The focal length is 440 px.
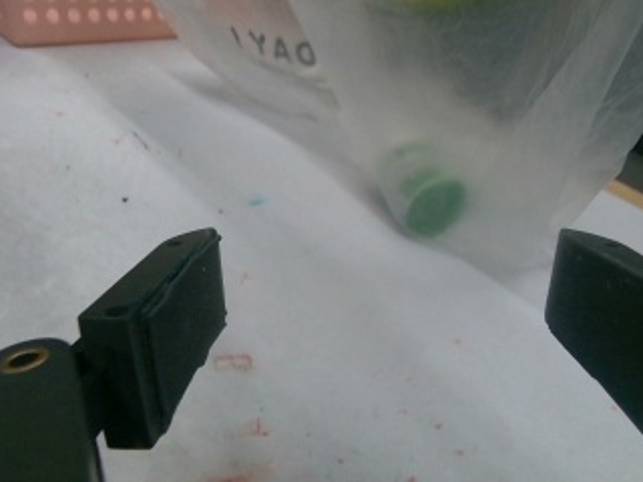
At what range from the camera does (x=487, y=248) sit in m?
0.243

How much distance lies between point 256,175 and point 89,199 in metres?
0.090

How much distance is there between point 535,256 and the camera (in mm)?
246

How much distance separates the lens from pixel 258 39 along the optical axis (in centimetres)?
27.4

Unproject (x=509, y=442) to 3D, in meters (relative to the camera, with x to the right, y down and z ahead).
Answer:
(0.073, 0.078, 0.164)

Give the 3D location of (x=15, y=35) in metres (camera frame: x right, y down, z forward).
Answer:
(-0.221, -0.149, 0.329)

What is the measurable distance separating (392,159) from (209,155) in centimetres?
11.7

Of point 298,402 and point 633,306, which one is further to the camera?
point 298,402

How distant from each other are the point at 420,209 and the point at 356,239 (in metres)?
0.039

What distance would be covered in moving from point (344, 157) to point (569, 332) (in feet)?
0.773

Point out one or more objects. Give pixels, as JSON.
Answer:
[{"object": "bag", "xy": [529, 91]}]

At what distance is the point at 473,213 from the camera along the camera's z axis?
0.229 m

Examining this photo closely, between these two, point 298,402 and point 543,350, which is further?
point 543,350

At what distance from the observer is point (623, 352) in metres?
0.075

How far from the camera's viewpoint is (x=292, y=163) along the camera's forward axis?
0.288 metres

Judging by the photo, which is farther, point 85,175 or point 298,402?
point 85,175

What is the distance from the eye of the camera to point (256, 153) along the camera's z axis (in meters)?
0.288

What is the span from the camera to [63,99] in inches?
11.47
